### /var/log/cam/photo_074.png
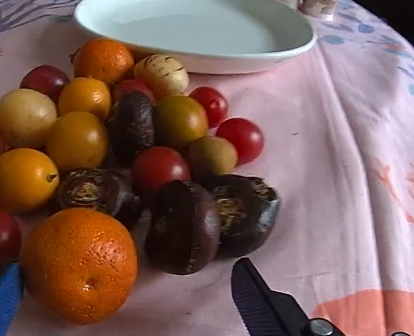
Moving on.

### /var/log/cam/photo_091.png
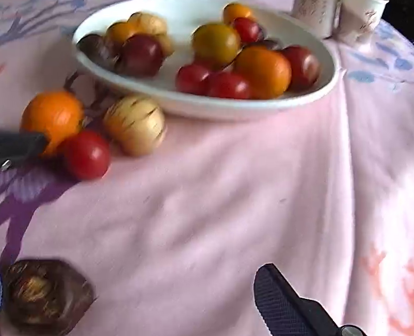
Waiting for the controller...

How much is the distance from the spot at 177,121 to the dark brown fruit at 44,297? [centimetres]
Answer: 16.1 cm
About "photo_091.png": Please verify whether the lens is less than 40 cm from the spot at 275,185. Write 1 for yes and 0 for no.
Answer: 1
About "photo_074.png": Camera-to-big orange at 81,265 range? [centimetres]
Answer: 10.1 cm
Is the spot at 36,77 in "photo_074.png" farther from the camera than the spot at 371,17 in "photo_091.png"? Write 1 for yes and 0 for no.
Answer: 0
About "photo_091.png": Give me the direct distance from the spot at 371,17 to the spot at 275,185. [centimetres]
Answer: 32.1 cm
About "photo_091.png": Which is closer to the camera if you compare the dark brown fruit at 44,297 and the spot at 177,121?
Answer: the dark brown fruit at 44,297
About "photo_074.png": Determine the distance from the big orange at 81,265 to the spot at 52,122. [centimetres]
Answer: 11.2 cm
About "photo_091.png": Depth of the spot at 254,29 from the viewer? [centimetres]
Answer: 29.5 cm
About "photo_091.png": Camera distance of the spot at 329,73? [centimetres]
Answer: 26.7 cm
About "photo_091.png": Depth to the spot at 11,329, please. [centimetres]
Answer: 12.0 cm
